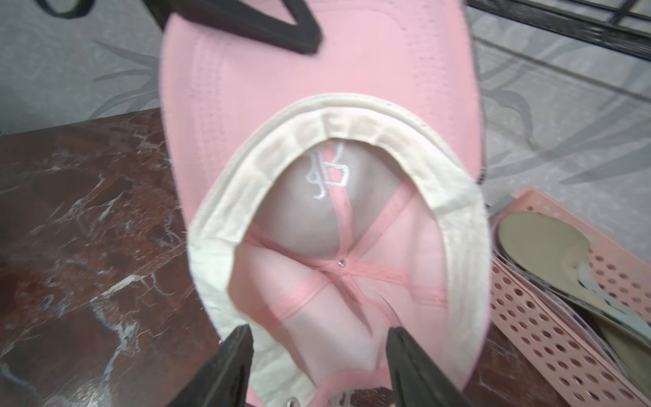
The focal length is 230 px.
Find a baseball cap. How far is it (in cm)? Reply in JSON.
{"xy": [326, 150], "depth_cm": 16.0}
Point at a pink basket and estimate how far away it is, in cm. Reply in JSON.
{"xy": [584, 378], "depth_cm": 24.0}
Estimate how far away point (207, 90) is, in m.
0.127
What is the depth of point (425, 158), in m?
0.140
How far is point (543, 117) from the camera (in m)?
0.396
